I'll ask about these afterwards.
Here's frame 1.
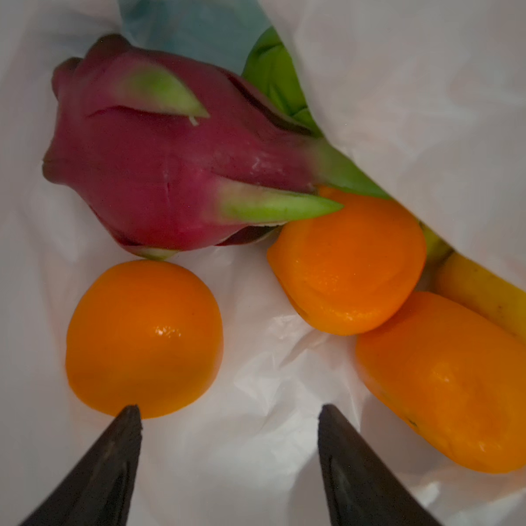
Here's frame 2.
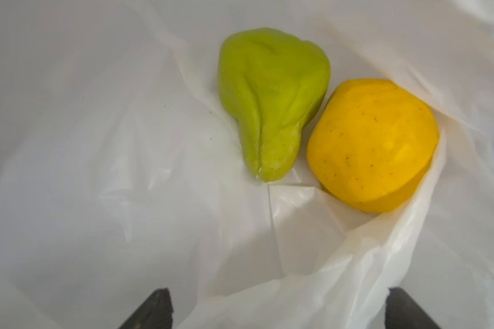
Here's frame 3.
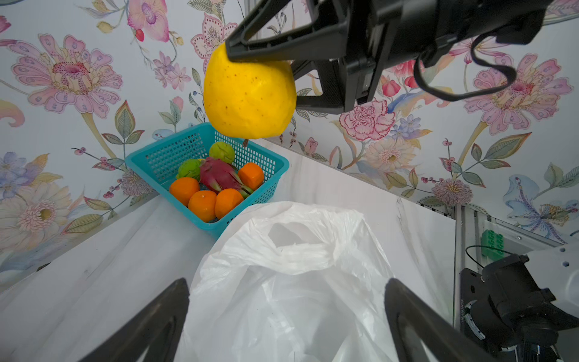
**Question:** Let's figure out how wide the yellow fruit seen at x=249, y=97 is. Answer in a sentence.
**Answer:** From the image, the width of the yellow fruit seen at x=249, y=97 is estimated at 71 mm.

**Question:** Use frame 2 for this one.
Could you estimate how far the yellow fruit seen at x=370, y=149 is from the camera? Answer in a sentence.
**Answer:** The z-distance from the camera to the yellow fruit seen at x=370, y=149 is 158 mm.

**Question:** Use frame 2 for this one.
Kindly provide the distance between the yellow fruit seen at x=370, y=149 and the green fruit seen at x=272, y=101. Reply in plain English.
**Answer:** Straight-line distance, the yellow fruit seen at x=370, y=149 to the green fruit seen at x=272, y=101: 59 mm.

